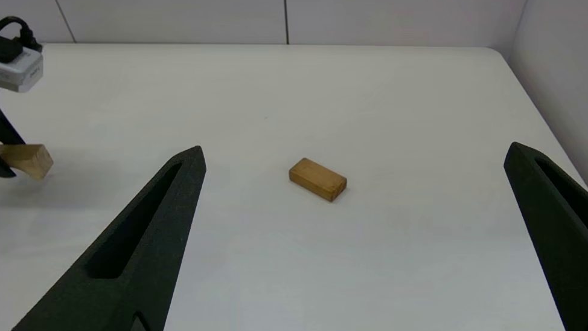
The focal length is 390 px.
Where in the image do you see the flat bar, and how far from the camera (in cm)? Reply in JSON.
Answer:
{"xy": [318, 179], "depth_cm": 39.6}

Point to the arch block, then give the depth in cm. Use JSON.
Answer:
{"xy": [27, 160], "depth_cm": 39.5}

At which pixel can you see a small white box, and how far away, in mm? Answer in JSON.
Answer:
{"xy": [8, 69], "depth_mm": 323}

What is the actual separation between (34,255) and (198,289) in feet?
0.524

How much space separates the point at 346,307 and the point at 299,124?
258 millimetres

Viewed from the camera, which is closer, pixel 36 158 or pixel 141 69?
pixel 36 158

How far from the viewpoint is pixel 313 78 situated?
593 millimetres

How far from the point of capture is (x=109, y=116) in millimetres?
535

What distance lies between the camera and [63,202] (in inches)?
16.18

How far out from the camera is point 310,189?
0.401m

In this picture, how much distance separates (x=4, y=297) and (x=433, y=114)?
485mm

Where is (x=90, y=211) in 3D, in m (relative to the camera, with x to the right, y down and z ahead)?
(-0.202, 0.046, 0.399)

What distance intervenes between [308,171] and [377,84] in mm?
232

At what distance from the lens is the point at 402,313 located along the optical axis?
29.4 cm

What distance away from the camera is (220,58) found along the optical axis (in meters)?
0.659

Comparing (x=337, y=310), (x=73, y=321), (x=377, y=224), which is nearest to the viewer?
(x=73, y=321)

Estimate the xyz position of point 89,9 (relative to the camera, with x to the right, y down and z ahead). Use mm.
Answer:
(-325, -249, 643)

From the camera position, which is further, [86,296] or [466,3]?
[466,3]

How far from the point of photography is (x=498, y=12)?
0.583 m

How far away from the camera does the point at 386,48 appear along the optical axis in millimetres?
651

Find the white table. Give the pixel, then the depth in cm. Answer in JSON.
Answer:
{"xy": [304, 292], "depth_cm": 31.3}
